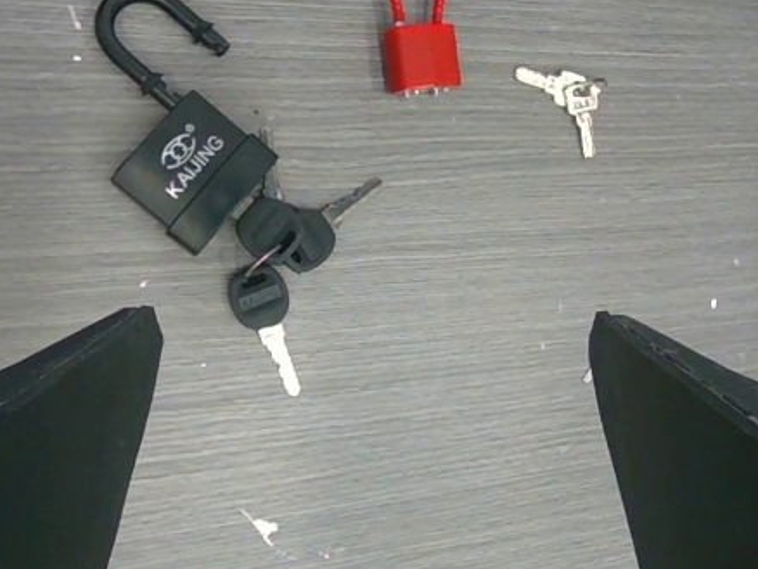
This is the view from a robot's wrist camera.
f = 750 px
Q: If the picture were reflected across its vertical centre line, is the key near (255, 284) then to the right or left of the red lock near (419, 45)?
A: right
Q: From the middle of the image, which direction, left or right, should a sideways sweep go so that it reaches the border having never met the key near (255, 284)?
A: right
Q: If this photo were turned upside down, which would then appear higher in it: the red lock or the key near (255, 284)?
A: the key
